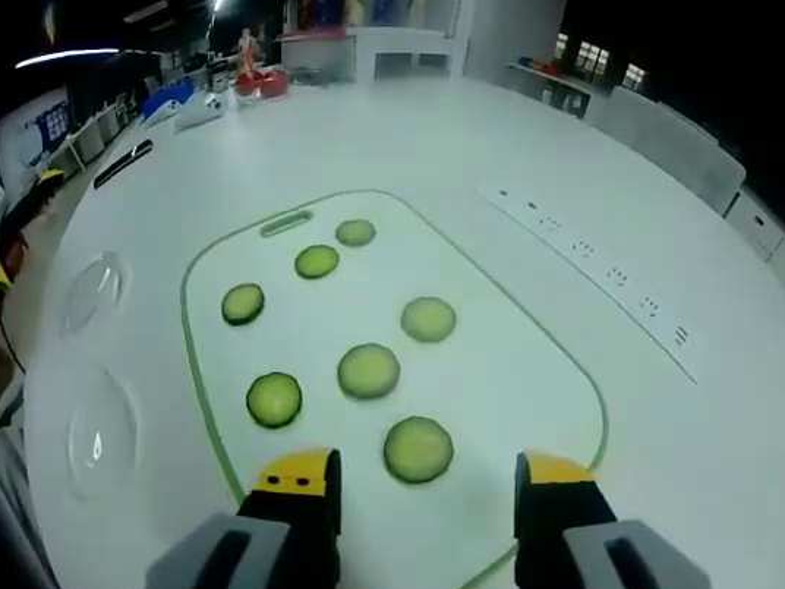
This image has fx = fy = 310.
[request] where is the cutting board at (508, 393) relative to the round cucumber slice at (368, 369) in camera left/right, up/down, forward/back terms? Use inches. Use signs: + is right and up and forward.
[reply] [3.0, -0.6, 0.2]
[request] right or left: where does the round cucumber slice have to go to get to the white power strip?
[reply] right
[request] The white power strip is fixed in place. Closer to the camera or farther from it: which way does the cutting board at (508, 393) have to go to reach it?
[reply] farther
[request] Is the round cucumber slice narrower than 2 inches or not?
[reply] Yes.
[request] With respect to the white power strip, does the cutting board at (508, 393) appear down or up in the frame?
[reply] down
